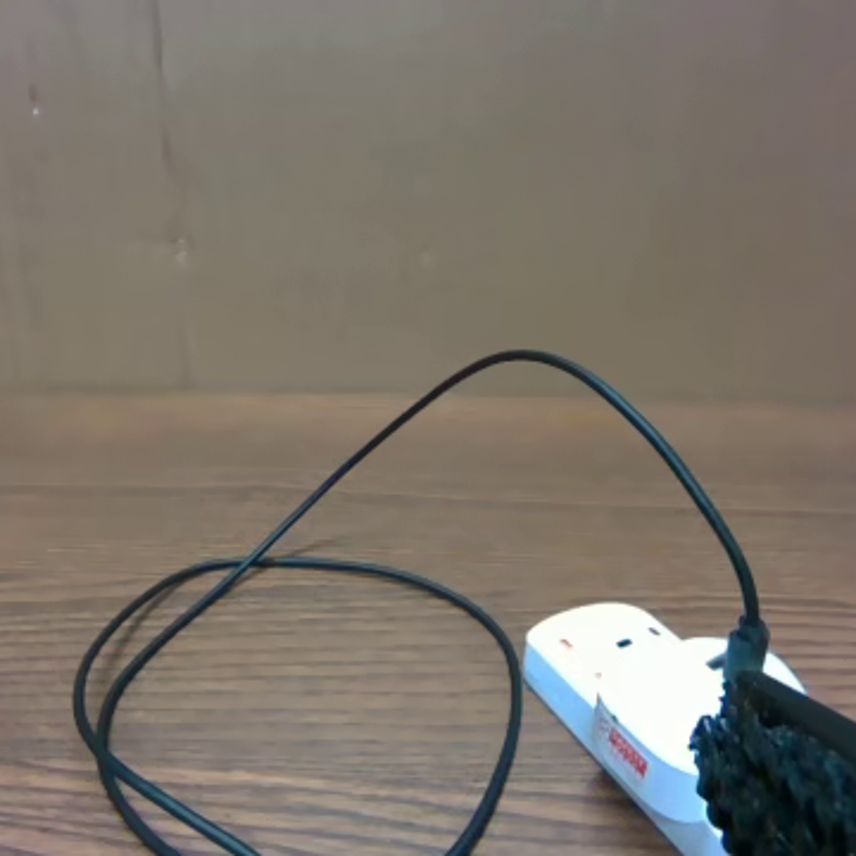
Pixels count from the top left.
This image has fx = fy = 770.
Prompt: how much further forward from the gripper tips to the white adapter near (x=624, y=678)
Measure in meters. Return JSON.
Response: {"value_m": 0.143}

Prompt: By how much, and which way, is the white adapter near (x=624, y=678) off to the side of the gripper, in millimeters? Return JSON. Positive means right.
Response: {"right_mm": 99}

